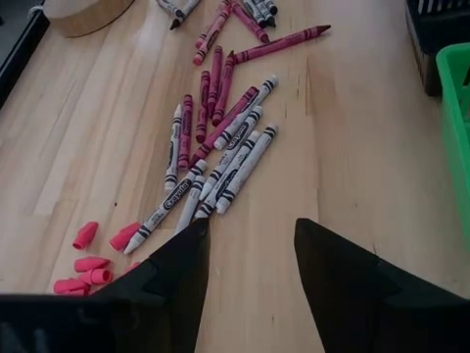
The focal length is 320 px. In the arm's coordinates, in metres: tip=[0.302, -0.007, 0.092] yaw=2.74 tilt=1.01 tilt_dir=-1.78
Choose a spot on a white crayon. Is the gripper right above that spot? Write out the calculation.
White crayon: pixel (236, 182)
Going straight down, the gripper lands at: (292, 305)
Error right in the image ~ -0.028 m
Error up in the image ~ 0.085 m
Image right, in the arm's axes = (cos(yaw), sin(yaw)) = (cos(2.74), sin(2.74)) = (-0.920, 0.391)
Image up, in the arm's axes = (-sin(yaw), cos(yaw)) = (-0.391, -0.920)
Move = error right * image right + error up * image up = -0.028 * (-0.920, 0.391) + 0.085 * (-0.391, -0.920) = (-0.007, -0.089) m
Target = tip + move = (0.302, -0.007) + (-0.007, -0.089) = (0.295, -0.096) m
Distance to move = sqrt((-0.007)**2 + (-0.089)**2) = 0.089 m
Lined up (within 0.02 m)? 0.089 >= 0.02, so no
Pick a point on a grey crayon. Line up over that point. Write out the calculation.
Grey crayon: pixel (206, 210)
Going straight down, the gripper lands at: (292, 305)
Error right in the image ~ -0.053 m
Error up in the image ~ 0.068 m
Image right, in the arm's axes = (cos(yaw), sin(yaw)) = (cos(2.74), sin(2.74)) = (-0.920, 0.391)
Image up, in the arm's axes = (-sin(yaw), cos(yaw)) = (-0.391, -0.920)
Move = error right * image right + error up * image up = -0.053 * (-0.920, 0.391) + 0.068 * (-0.391, -0.920) = (0.022, -0.083) m
Target = tip + move = (0.302, -0.007) + (0.022, -0.083) = (0.324, -0.090) m
Distance to move = sqrt(0.022**2 + (-0.083)**2) = 0.086 m
Lined up before moving (within 0.02 m)? 0.086 >= 0.02, so no
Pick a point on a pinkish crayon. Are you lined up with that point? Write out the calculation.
Pinkish crayon: pixel (312, 32)
Going straight down, the gripper lands at: (292, 305)
Error right in the image ~ 0.049 m
Error up in the image ~ 0.232 m
Image right, in the arm's axes = (cos(yaw), sin(yaw)) = (cos(2.74), sin(2.74)) = (-0.920, 0.391)
Image up, in the arm's axes = (-sin(yaw), cos(yaw)) = (-0.391, -0.920)
Move = error right * image right + error up * image up = 0.049 * (-0.920, 0.391) + 0.232 * (-0.391, -0.920) = (-0.136, -0.194) m
Target = tip + move = (0.302, -0.007) + (-0.136, -0.194) = (0.166, -0.201) m
Distance to move = sqrt((-0.136)**2 + (-0.194)**2) = 0.237 m
Lined up (within 0.02 m)? 0.237 >= 0.02, so no
